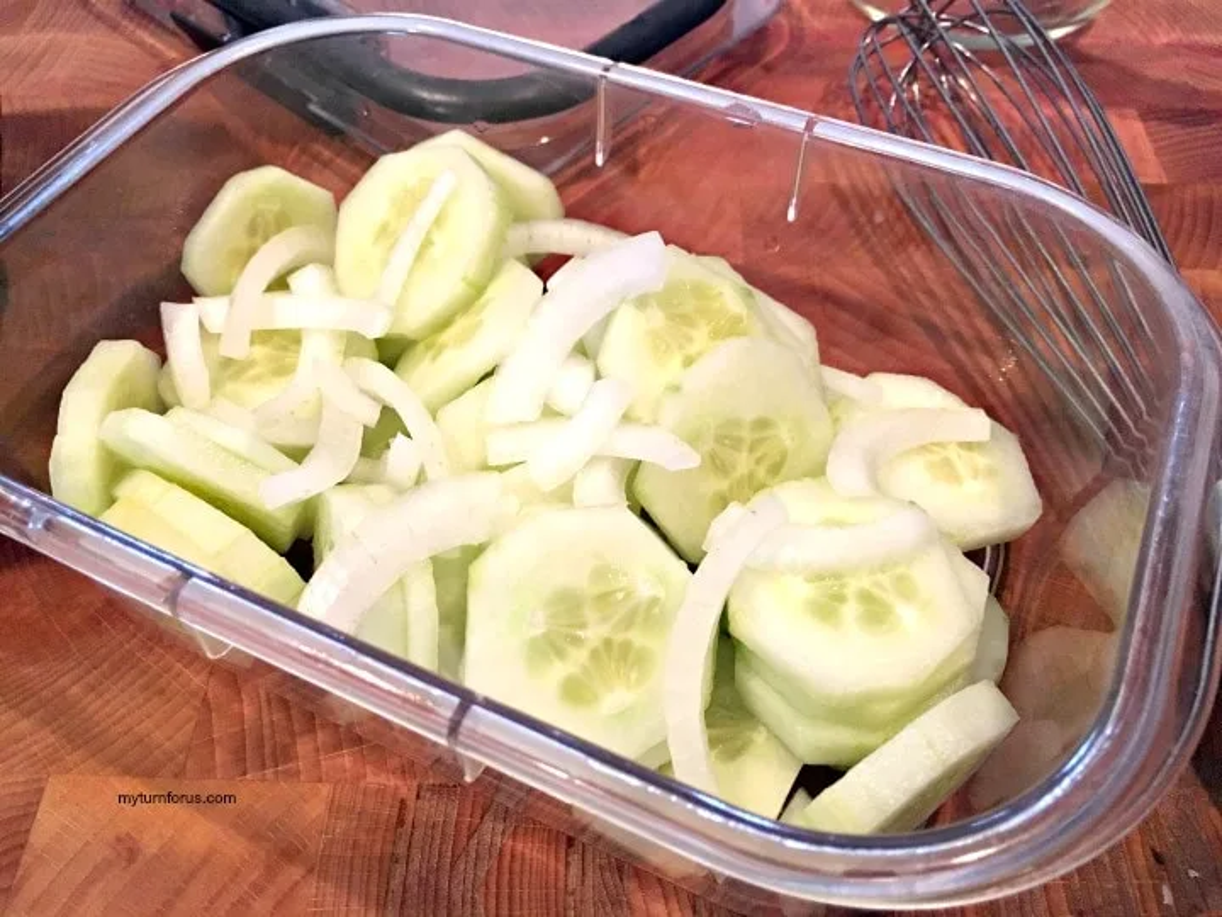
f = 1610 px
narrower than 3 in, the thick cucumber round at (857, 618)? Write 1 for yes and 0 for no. 1
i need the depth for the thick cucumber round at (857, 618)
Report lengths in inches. Roughly 11.3 in from the viewpoint.
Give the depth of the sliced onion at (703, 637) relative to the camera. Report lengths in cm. That's 28.4 cm.
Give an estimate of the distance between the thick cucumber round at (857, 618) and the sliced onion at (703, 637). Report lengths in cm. My estimate is 2.8 cm.
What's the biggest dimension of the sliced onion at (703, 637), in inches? I make the sliced onion at (703, 637) about 2.0 in.
